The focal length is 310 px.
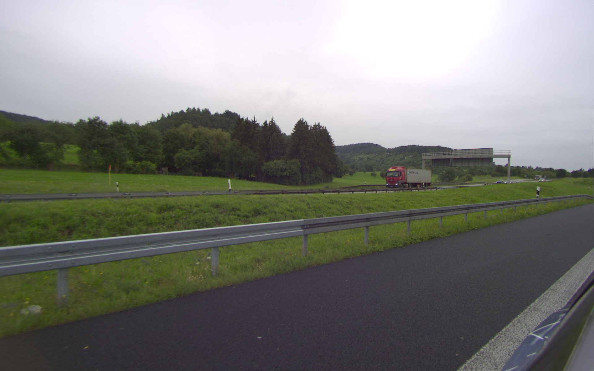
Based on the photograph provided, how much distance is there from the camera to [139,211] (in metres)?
8.15

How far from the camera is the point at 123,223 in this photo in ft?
24.5

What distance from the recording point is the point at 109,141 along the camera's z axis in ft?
186

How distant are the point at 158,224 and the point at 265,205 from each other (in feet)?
12.2

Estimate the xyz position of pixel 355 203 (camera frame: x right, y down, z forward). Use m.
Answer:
(2.77, 0.94, 13.76)

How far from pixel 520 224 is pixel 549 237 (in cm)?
307

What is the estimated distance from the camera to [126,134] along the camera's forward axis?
211 feet

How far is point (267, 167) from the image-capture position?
74.6 metres

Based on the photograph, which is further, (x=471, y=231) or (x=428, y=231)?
(x=471, y=231)

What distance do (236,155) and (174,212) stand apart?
6898cm

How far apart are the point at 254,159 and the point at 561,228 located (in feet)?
224

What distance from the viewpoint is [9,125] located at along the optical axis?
152 feet

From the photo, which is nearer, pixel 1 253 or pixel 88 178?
pixel 1 253

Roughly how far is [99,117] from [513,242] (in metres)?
65.9

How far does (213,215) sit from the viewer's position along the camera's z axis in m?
8.87

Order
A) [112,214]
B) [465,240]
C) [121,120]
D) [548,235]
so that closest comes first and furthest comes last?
1. [112,214]
2. [465,240]
3. [548,235]
4. [121,120]

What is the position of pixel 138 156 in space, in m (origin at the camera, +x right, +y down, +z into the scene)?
(-33.30, -5.24, 66.06)

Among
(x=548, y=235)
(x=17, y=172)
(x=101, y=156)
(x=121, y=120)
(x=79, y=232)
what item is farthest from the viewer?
(x=121, y=120)

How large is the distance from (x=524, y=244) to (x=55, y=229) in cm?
1077

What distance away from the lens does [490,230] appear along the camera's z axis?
9.94 metres

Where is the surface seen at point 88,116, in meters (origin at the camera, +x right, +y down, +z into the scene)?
(-37.29, -11.48, 56.08)

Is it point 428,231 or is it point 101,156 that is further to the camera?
point 101,156

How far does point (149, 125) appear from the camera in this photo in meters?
74.3
